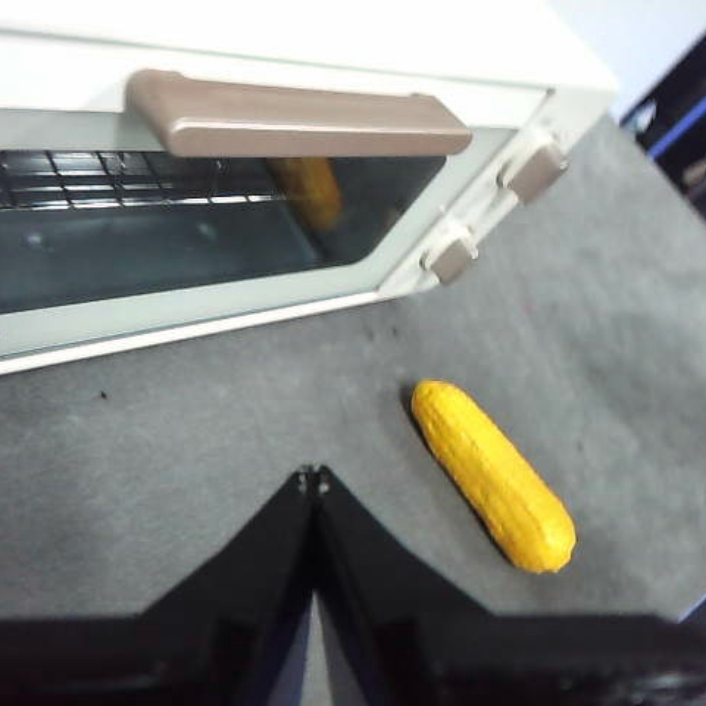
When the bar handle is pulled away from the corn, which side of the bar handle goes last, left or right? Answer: right
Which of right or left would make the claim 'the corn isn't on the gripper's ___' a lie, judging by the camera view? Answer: right
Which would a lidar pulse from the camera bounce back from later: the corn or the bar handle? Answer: the corn
